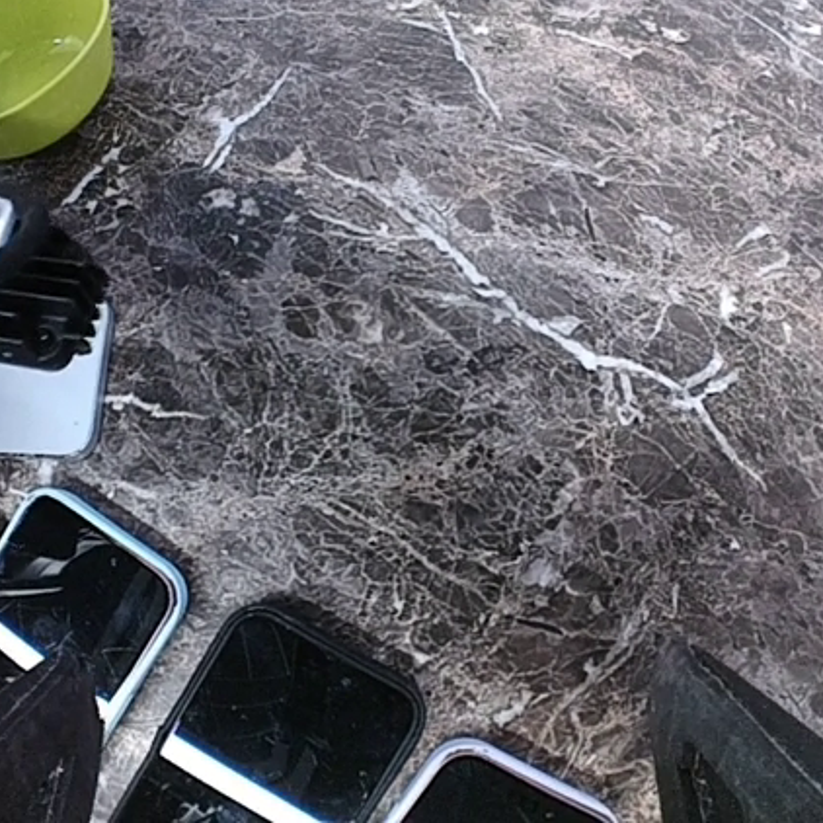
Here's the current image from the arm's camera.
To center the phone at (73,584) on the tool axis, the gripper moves 110mm to the left and 80mm down.
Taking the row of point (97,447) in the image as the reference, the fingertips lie below it.
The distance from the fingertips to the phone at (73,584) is 167mm.
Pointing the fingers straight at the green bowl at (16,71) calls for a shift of 197mm to the left and 96mm up.
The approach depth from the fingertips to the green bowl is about 281mm.
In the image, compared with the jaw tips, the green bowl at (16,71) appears higher.
